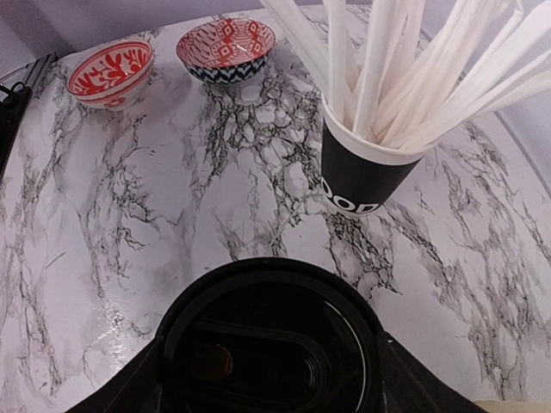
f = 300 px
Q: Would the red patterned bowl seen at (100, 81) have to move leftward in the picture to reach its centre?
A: No
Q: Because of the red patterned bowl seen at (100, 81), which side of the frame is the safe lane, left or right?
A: Right
